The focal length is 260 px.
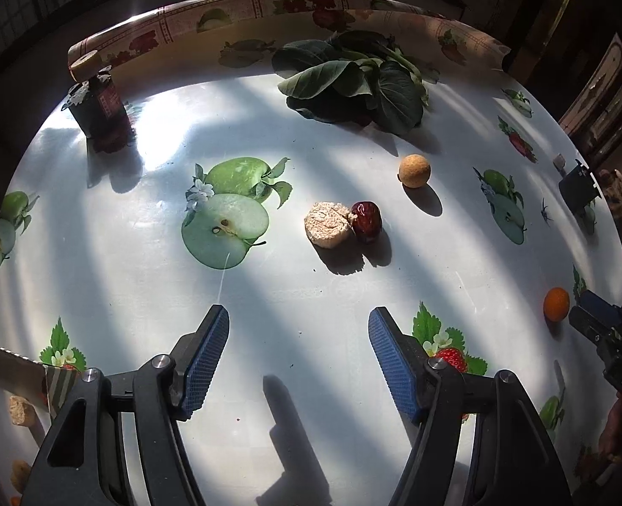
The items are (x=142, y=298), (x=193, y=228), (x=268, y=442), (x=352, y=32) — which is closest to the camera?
(x=268, y=442)

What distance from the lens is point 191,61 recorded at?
256 mm

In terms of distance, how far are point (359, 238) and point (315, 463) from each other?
148 millimetres

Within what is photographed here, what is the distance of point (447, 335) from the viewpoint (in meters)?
0.16

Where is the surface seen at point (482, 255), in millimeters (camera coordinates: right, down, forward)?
(146, 3, 187)

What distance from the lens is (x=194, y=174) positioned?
0.18 m

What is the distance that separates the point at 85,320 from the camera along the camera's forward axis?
13.0 cm

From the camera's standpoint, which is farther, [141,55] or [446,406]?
[141,55]

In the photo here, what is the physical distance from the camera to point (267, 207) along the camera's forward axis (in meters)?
0.18

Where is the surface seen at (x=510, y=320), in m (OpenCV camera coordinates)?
(0.170, 0.057, 0.169)

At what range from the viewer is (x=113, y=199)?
0.17 metres

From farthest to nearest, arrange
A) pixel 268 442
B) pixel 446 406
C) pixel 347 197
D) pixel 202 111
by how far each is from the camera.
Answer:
pixel 202 111
pixel 347 197
pixel 268 442
pixel 446 406

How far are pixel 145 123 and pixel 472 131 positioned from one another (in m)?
0.38

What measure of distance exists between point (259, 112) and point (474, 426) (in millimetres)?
324

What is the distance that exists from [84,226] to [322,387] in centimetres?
21.9

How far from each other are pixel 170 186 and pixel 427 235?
20.3cm

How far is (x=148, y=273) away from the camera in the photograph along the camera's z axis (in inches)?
5.94

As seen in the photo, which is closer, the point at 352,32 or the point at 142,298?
the point at 142,298

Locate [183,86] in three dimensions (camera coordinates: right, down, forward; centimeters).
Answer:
(-14.5, -19.4, 23.1)

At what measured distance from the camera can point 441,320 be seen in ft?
0.53

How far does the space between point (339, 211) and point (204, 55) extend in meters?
0.31

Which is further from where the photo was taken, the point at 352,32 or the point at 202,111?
the point at 352,32

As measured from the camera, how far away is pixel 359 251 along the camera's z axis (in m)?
0.17
